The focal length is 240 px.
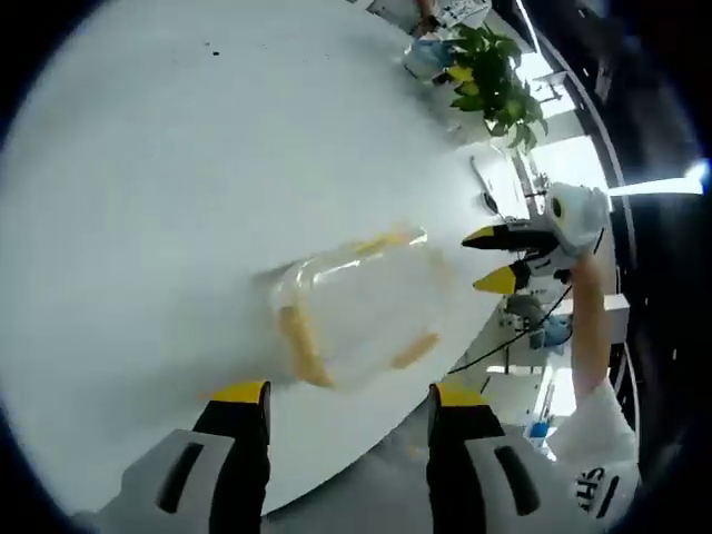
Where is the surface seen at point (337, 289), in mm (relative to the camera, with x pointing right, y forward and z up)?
(-16, 260, -16)

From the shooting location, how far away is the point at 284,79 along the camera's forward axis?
0.236m

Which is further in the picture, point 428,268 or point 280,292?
point 428,268

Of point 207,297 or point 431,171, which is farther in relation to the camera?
point 431,171

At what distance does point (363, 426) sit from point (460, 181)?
22.24 inches

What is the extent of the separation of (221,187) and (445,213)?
400 mm

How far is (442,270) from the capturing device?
0.401 meters

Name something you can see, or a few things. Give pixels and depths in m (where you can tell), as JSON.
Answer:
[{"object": "clear plastic food container", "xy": [362, 317]}, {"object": "white table", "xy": [167, 167], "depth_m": 0.152}, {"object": "potted green plant", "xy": [495, 78]}]

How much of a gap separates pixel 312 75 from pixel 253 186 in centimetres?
23.6

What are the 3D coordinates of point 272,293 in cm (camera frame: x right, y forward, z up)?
(-7.6, 21.3, -1.7)

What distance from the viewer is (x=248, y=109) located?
0.205 metres

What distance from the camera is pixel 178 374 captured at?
147 millimetres

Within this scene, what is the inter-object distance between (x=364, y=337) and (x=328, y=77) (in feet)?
1.337

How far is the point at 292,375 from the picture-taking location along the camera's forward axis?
0.704 feet

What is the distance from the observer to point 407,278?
337 millimetres

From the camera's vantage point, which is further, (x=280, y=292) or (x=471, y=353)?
(x=471, y=353)

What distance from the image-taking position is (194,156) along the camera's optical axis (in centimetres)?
16.9

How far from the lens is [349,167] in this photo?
0.954 ft
